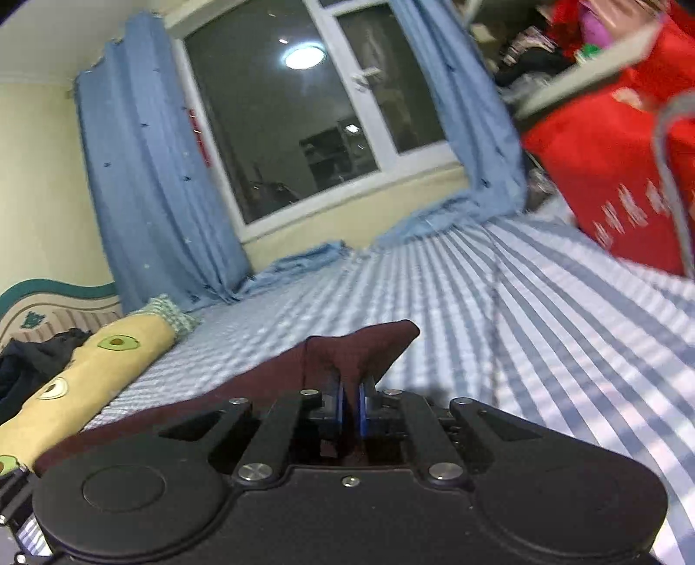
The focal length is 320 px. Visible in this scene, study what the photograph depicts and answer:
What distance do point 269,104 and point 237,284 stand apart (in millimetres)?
973

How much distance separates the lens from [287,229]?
1546 millimetres

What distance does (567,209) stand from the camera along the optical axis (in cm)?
66.9

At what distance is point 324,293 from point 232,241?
2.504ft

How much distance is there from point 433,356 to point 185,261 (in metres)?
1.509

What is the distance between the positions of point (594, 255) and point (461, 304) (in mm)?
244

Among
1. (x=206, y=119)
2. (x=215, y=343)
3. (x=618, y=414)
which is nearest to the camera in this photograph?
(x=618, y=414)

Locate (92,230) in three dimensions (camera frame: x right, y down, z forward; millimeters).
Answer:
(-1617, -428, 1509)

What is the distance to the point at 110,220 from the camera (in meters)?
1.533

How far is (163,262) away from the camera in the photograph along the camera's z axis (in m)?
1.614

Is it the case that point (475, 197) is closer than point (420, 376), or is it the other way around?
point (420, 376)

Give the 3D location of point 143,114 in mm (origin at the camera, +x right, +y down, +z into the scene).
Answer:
(-1093, -974, 1240)

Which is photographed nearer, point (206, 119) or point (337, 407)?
point (337, 407)

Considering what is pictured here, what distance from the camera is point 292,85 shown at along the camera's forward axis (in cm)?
142.2

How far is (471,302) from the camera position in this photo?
19.71 inches

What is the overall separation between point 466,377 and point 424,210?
3.581 ft

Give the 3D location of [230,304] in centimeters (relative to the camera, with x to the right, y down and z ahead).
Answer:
(-56.3, 2.3, 144.7)

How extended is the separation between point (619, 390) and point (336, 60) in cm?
173.0

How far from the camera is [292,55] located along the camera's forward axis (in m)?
1.359

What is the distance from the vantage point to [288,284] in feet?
4.274

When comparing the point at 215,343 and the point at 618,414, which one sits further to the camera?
the point at 215,343

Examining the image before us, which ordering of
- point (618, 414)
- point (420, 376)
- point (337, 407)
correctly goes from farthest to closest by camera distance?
point (420, 376) → point (618, 414) → point (337, 407)

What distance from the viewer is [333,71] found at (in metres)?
1.365
